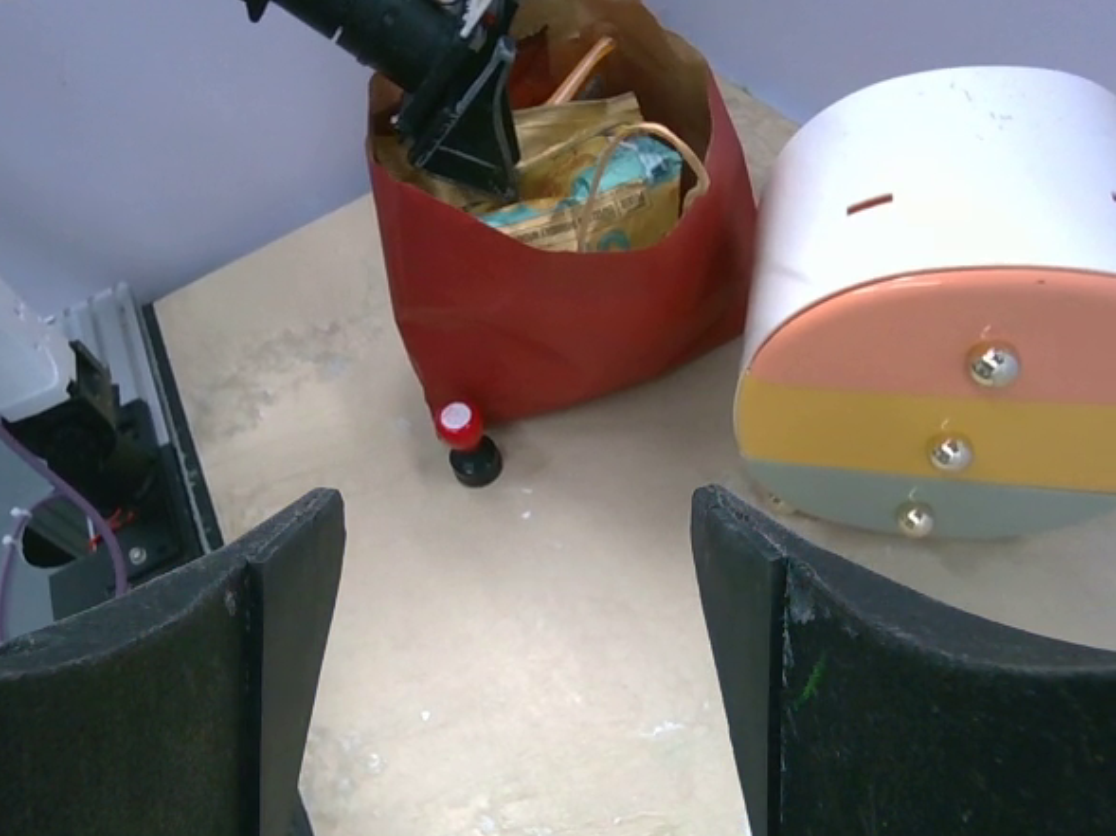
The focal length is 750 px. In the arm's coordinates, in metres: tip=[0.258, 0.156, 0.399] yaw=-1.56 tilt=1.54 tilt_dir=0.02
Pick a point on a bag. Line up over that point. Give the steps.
Bag: pixel (516, 328)
Where the gripper would land: (647, 821)
Offset right in the picture ≈ -0.049 m
Offset up in the picture ≈ 0.265 m
Picture right, in the arm's axes = (cos(yaw), sin(yaw)) = (cos(-1.56), sin(-1.56)) = (0.011, -1.000)
Picture up, in the arm's axes = (-sin(yaw), cos(yaw)) = (1.000, 0.011)
Move = offset right × picture right + offset up × picture up = -0.049 × (0.011, -1.000) + 0.265 × (1.000, 0.011) = (0.264, 0.052) m
Target = tip + move = (0.258, 0.156) + (0.264, 0.052) = (0.522, 0.208) m
Distance to move = √(0.264² + 0.052²) = 0.269 m
Lined up before the move (within 0.02 m)? 0.269 ≥ 0.02, so no
